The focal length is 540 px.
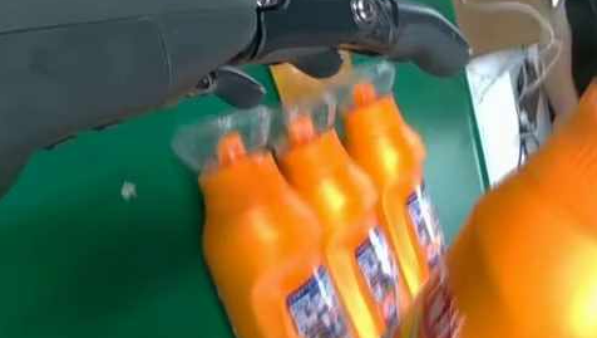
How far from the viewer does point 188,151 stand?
14.45 inches

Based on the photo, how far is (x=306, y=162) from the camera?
0.420 metres

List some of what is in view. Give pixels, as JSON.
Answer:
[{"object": "held bottle", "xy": [575, 319]}]

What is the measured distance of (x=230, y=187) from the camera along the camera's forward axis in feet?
1.177

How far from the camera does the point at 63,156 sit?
11.62 inches

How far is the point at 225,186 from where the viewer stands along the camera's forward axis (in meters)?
0.359

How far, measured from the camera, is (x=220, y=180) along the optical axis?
1.182ft
